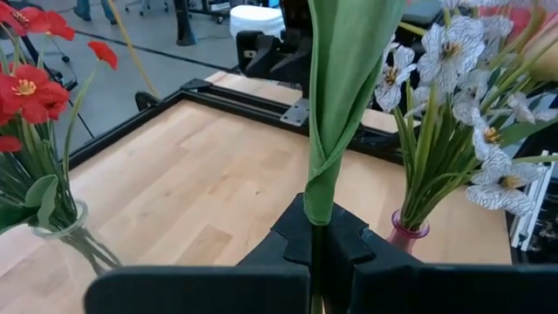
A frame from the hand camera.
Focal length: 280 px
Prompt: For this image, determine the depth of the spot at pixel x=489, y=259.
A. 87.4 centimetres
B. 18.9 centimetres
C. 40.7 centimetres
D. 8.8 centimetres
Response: C

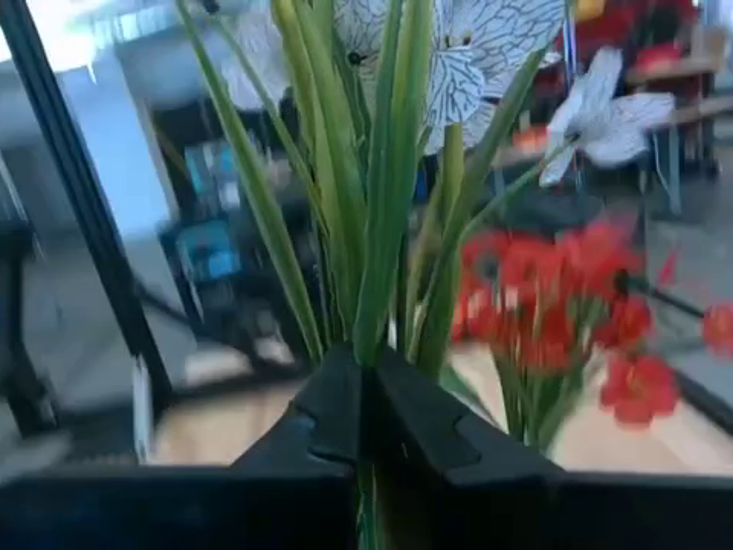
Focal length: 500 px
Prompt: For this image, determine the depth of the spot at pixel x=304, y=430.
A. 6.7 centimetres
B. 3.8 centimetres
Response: A

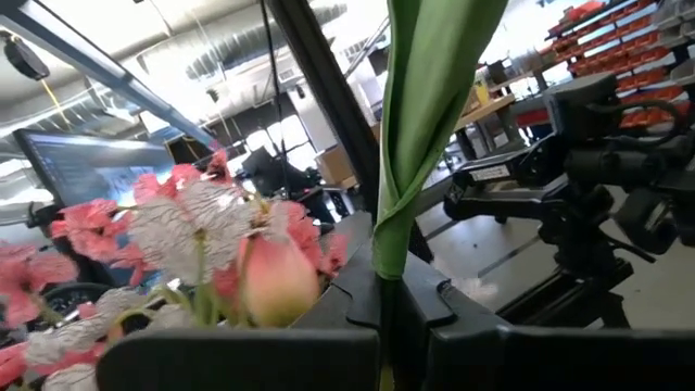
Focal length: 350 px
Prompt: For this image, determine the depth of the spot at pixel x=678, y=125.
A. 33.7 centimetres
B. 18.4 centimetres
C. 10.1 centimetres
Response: A

